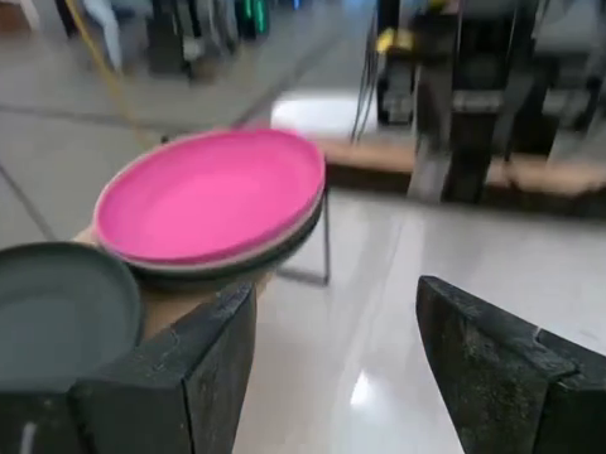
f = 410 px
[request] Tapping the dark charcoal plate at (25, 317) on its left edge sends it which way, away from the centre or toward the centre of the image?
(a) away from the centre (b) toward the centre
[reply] (b)
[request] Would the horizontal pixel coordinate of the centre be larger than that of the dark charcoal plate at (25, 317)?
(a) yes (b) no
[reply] (a)
